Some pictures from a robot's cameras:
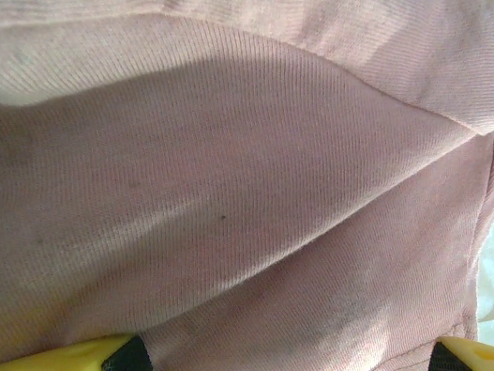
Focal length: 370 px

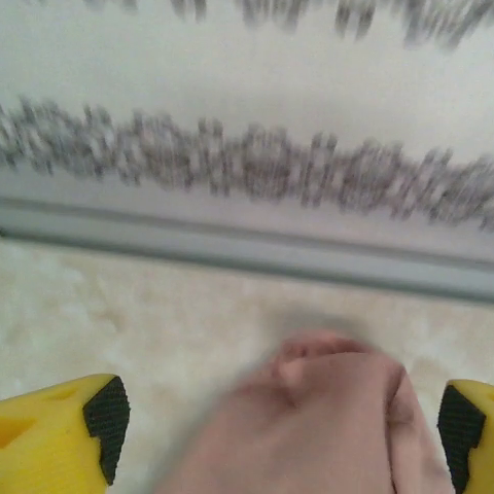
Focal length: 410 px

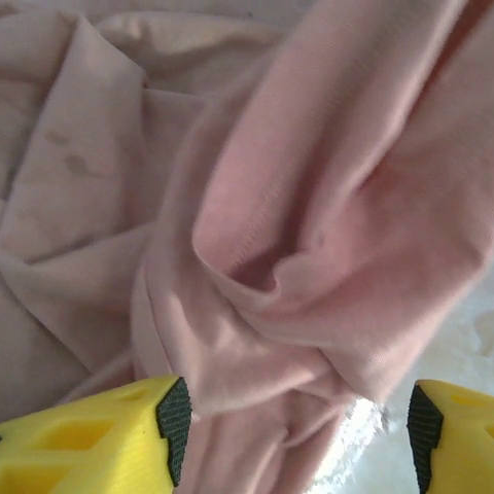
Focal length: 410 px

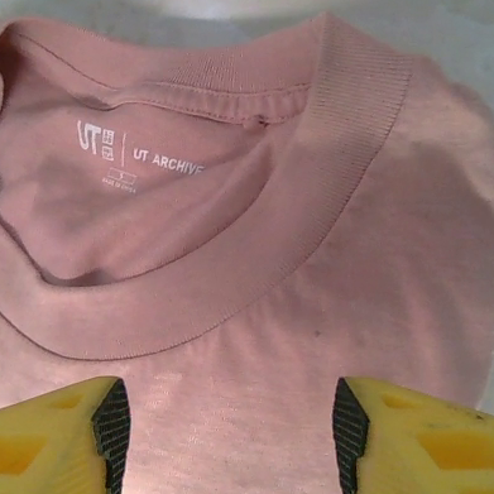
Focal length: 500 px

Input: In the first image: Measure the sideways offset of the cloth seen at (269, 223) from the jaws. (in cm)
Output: left 0.4 cm
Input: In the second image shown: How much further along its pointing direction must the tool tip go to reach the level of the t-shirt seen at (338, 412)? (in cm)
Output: 10.2 cm
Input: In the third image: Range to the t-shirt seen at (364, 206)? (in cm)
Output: 15.3 cm
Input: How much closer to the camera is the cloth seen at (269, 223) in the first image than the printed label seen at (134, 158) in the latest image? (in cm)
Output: 9.8 cm
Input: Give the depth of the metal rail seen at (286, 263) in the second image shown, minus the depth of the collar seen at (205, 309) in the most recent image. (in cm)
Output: 13.3 cm
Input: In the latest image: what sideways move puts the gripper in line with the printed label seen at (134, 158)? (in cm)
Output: left 3.6 cm
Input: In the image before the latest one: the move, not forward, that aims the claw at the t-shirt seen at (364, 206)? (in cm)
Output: right 2.5 cm, up 2.0 cm
